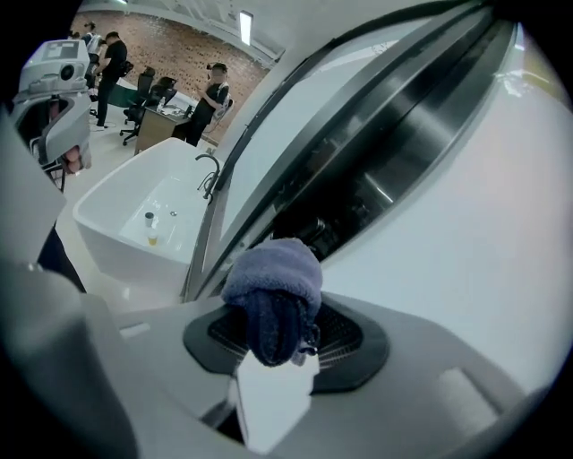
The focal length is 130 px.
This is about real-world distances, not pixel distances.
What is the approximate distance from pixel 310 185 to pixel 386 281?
0.449 feet

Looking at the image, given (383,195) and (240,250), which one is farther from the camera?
(240,250)

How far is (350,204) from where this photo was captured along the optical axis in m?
0.15

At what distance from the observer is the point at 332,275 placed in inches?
5.89

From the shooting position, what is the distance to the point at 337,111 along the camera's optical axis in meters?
0.15

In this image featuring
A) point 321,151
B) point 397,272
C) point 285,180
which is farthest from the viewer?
point 285,180

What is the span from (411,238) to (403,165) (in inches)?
2.96

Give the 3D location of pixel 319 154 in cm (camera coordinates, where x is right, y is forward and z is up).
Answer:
(4.5, 16.9, 9.5)

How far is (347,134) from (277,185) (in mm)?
123

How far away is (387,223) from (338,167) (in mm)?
86

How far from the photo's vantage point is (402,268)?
0.10 m

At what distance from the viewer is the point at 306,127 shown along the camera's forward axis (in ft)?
0.65

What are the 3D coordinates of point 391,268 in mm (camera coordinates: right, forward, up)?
(97, 103, -40)

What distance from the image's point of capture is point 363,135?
0.13 meters

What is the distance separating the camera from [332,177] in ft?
0.53

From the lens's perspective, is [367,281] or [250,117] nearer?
[367,281]

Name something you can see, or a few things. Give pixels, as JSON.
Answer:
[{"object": "cloth", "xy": [274, 288]}]

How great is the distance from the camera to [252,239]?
0.23 meters
